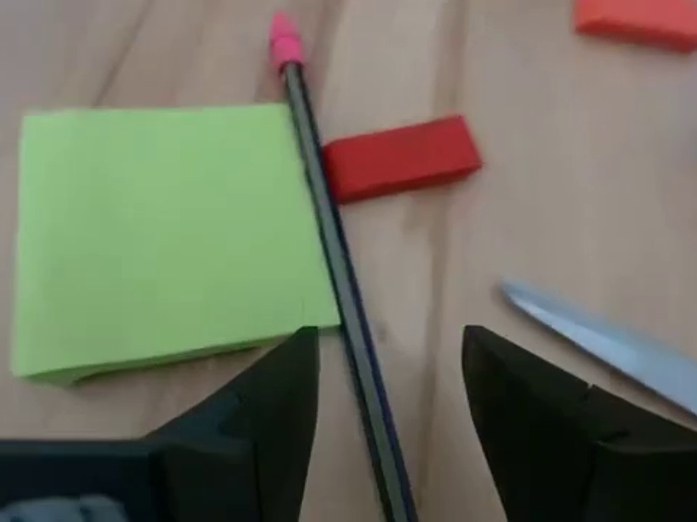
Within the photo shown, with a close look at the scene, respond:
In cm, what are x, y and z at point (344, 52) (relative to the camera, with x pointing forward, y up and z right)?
(16.9, 7.5, -0.1)

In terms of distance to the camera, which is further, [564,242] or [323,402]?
[564,242]

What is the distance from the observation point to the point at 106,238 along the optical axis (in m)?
0.118

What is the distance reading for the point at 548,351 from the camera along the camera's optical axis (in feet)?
0.419

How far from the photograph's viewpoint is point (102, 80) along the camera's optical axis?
15.9 cm

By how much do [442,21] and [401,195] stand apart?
80 mm

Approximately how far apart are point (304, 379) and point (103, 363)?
0.053 meters

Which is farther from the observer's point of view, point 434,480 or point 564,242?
point 564,242

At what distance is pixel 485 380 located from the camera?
0.301 feet

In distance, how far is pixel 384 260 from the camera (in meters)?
0.137

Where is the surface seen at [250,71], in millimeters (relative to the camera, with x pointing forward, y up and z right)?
(164, 66, -34)

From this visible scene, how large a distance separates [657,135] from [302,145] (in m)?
0.121

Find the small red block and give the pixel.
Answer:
[402,157]

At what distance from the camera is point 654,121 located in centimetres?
16.3

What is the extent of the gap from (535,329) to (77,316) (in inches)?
4.60

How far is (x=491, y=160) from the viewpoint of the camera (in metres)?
0.153

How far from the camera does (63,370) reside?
4.07 inches

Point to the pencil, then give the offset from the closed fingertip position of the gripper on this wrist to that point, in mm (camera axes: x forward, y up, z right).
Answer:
[341, 283], offset (18, 13, -11)

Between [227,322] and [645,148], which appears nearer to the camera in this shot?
[227,322]
